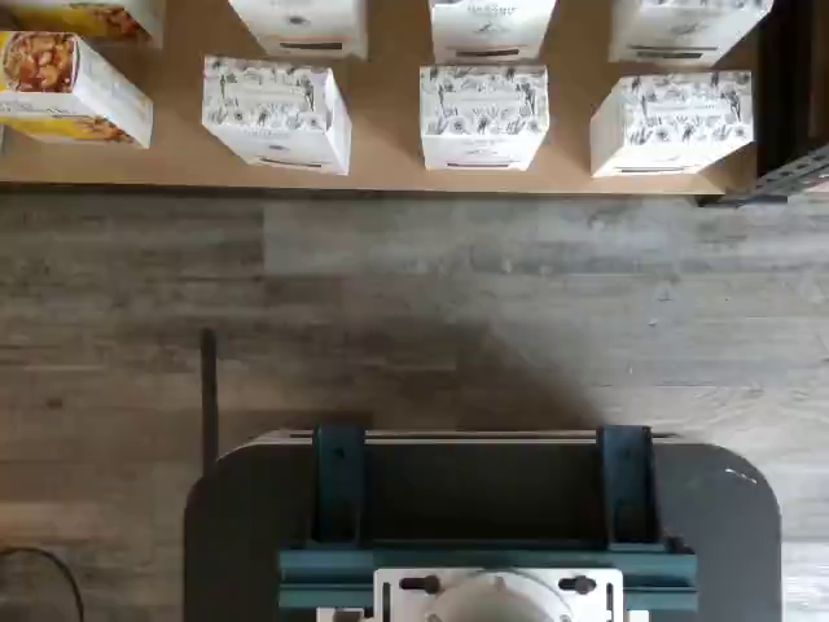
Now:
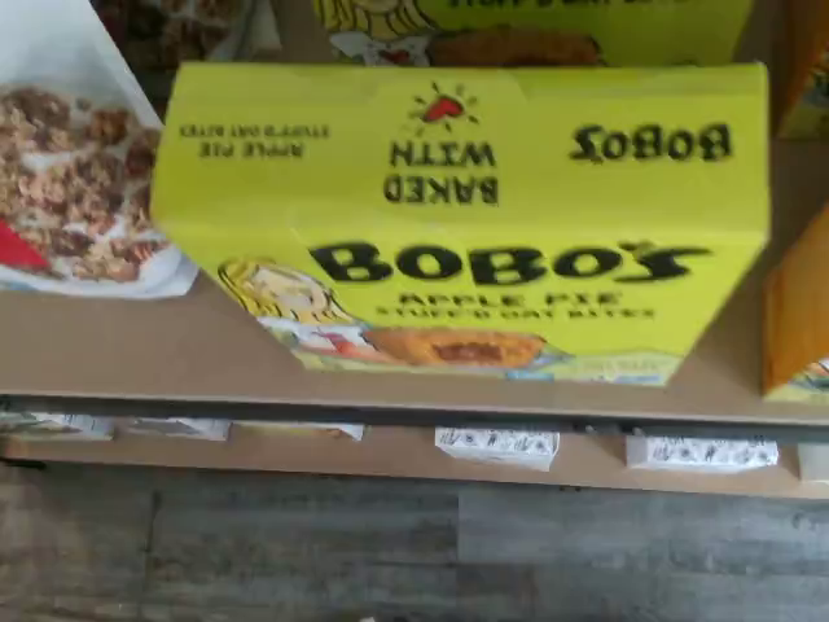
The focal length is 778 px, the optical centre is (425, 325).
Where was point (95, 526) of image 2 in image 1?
out of view
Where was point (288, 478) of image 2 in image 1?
[81, 197]
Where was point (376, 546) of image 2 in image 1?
[180, 262]
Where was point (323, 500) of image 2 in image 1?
[121, 219]
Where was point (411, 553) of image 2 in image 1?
[216, 269]
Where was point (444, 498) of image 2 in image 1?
[249, 213]
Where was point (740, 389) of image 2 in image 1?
out of view
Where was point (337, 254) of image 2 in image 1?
out of view
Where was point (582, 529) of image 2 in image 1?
[387, 238]
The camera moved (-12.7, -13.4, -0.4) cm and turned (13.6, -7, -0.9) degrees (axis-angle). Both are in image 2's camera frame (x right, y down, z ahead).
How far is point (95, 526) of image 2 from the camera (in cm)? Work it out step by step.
Same point in image 1: out of view, so can't triangulate
Estimated depth ≈ 110.7 cm
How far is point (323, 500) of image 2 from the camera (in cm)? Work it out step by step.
Same point in image 1: (121, 219)
Lens distortion: small
Corrected for the turn = (121, 219) rotated by (-13.6, 7, 0.9) degrees = (228, 401)
Shift in y = 401 - 500 = -99 px
Pixels from centre = 401 - 325 = 76 px
Depth = (focal length * move down - pixels from centre * move ahead) / shift = (778 * (-13.4) - 76 * (-0.4)) / (-99) = (-10425.2 - (-30.4)) / (-99) = -10394.8 / (-99) = 105.0 cm
